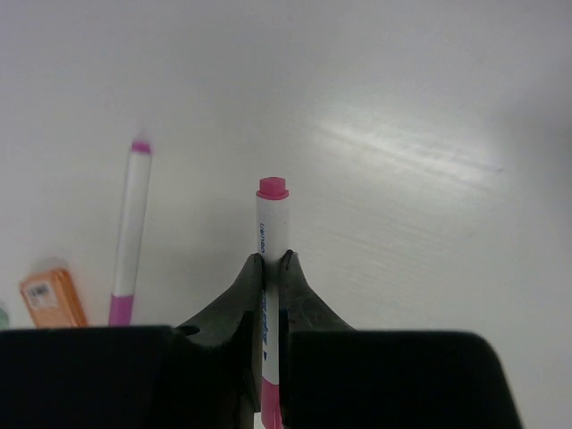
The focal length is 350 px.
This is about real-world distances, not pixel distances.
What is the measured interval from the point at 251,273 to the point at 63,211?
15.8cm

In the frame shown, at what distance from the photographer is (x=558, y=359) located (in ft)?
0.72

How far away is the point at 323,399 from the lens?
1.16 inches

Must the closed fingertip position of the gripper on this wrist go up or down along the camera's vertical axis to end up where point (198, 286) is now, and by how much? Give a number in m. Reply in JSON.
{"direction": "down", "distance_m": 0.023}

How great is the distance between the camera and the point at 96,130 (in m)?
0.21

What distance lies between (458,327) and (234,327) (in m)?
0.19

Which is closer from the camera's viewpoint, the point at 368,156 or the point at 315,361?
the point at 315,361

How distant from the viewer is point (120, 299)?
210 mm

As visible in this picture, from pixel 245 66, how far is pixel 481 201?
165 mm

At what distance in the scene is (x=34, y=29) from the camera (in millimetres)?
207

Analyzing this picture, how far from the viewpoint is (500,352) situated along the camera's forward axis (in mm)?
220

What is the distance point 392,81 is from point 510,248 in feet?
0.41

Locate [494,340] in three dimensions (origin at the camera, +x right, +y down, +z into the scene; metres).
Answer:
(0.130, 0.077, 0.220)

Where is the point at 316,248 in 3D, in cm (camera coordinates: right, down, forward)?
(1.8, 1.9, 21.5)

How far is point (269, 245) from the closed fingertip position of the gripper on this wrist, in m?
0.02

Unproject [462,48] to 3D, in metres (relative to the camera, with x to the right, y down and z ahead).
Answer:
(0.105, -0.101, 0.210)

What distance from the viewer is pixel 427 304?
21.8cm

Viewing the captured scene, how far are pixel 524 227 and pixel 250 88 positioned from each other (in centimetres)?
18.8

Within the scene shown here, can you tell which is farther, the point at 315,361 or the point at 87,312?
the point at 87,312

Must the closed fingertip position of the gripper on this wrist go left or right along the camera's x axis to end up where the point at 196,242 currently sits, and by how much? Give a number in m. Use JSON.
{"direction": "left", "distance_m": 0.050}

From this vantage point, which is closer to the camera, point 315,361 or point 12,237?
point 315,361

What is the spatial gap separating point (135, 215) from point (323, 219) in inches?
4.48

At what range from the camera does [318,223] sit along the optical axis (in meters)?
0.21

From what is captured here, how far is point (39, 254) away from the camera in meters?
0.21

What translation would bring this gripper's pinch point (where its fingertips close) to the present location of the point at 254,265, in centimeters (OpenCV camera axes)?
(-0.7, -0.2, -2.1)
